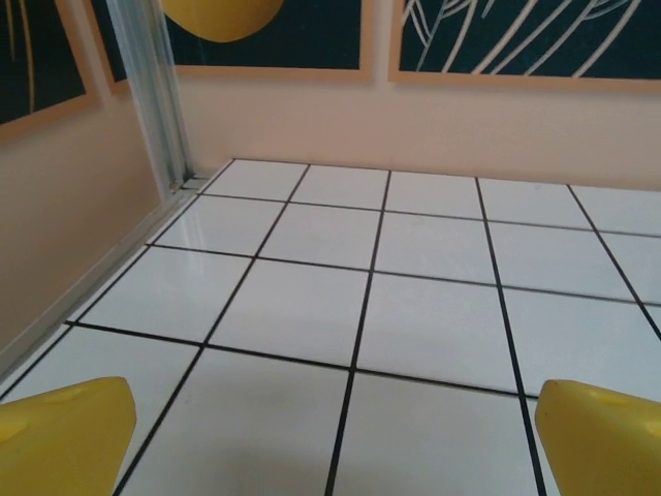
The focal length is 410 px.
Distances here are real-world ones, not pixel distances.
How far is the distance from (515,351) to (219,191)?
1.097 ft

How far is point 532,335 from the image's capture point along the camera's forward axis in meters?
0.274

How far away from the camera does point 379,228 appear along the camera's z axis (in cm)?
38.6

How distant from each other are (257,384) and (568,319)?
0.218m

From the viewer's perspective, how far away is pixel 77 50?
1.245 ft

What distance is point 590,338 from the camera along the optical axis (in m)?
0.271

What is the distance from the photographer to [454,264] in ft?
1.117

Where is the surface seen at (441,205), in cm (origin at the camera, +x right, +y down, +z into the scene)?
(11.7, -4.7, 42.2)

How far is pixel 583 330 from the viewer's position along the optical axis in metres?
0.277

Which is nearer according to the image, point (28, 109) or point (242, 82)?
point (28, 109)

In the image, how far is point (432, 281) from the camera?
32.2 centimetres

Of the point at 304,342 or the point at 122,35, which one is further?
the point at 122,35

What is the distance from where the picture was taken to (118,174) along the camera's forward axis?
0.445 meters

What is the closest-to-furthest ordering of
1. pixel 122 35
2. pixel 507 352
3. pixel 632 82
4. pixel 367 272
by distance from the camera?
pixel 507 352 → pixel 367 272 → pixel 632 82 → pixel 122 35

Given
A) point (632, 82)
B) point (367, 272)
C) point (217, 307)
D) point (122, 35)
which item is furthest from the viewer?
point (122, 35)

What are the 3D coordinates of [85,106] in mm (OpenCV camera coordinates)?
(-236, -139, 393)

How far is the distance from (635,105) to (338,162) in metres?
0.317

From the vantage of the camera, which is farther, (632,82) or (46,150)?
(632,82)

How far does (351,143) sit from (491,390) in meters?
0.333

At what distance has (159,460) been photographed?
20.8 centimetres

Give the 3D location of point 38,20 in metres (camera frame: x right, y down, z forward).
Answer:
(-0.242, -0.192, 0.339)

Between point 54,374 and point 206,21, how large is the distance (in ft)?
1.250

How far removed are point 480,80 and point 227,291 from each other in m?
0.335
